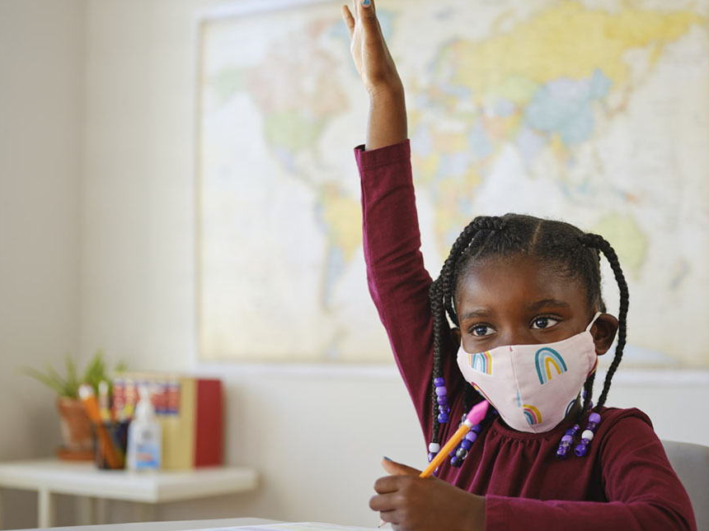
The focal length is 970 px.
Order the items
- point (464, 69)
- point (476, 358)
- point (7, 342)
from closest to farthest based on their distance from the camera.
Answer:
point (476, 358)
point (464, 69)
point (7, 342)

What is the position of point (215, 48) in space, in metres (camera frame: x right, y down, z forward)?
(-0.41, -0.65, 2.93)

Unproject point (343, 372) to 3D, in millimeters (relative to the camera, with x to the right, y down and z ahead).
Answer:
(-30, 287, 2611)

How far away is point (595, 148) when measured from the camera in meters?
2.26

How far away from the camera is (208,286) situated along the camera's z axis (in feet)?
9.50

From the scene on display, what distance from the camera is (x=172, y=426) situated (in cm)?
271

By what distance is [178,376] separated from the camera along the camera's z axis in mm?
2710

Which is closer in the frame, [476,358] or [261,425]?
[476,358]

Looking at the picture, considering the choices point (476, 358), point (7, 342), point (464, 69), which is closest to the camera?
point (476, 358)

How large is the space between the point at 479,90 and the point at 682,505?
1.69m

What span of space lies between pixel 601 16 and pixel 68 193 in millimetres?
1791

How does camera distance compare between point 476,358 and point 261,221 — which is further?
point 261,221

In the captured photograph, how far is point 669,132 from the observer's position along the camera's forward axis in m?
2.17

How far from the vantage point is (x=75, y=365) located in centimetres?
318

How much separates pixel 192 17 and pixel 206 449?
4.24 feet

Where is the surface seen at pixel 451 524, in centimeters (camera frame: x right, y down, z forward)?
(8, 22, 82)

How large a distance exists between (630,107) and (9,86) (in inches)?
73.9

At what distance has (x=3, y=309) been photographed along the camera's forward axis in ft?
9.76

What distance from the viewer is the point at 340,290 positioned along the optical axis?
264 centimetres

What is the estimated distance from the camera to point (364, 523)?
2.55m

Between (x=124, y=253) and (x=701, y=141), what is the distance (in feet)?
5.88

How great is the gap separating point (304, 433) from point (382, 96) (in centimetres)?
164

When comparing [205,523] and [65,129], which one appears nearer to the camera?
[205,523]
